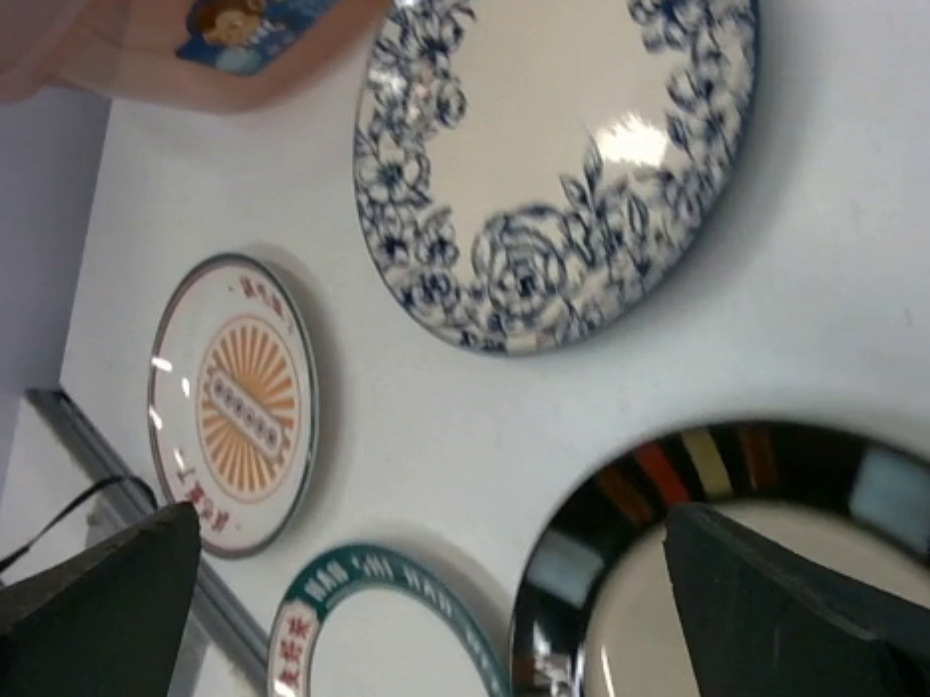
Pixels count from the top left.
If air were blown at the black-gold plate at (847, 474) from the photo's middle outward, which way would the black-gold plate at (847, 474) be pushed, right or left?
right
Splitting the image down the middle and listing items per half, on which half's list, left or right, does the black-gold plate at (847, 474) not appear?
left
